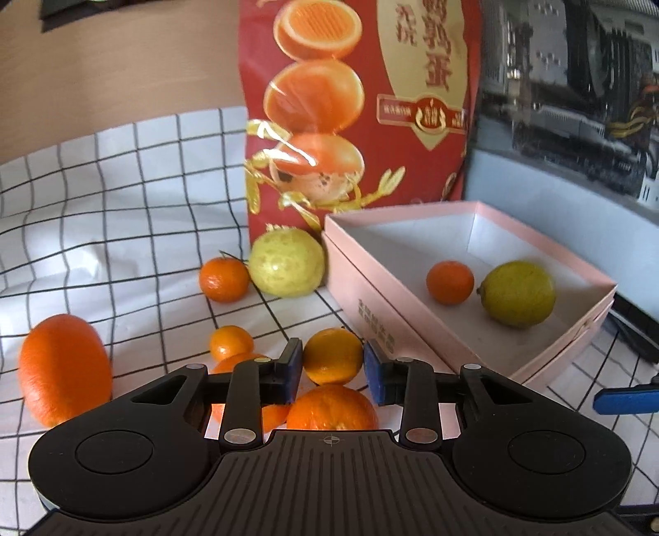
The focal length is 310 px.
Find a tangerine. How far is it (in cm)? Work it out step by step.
Position in the image: (223, 276)
Endpoints: (224, 257), (224, 302)
Size in the image = 302 − 257 = 45 px
Real size ≈ 3.9 cm
Distance from the camera = focal length × real size ÷ size in the image = 310 × 3.9 ÷ 45 = 26.9 cm
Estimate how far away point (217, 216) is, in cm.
31.5
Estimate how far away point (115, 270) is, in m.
0.233
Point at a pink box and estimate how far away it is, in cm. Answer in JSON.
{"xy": [362, 280], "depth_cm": 21.6}
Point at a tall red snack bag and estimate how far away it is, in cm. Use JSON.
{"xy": [360, 93], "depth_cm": 24.2}
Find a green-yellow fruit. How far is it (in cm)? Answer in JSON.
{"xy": [518, 292], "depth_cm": 21.2}
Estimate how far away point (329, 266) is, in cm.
27.1
